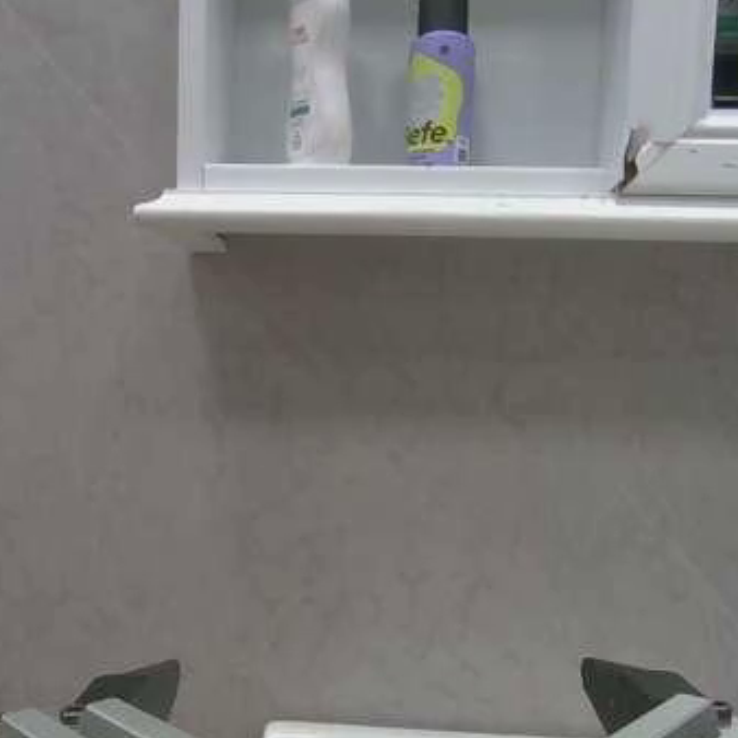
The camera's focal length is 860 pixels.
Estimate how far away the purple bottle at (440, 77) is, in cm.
56.0
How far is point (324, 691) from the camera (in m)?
0.666
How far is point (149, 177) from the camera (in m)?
0.630
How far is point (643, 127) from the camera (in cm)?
49.5
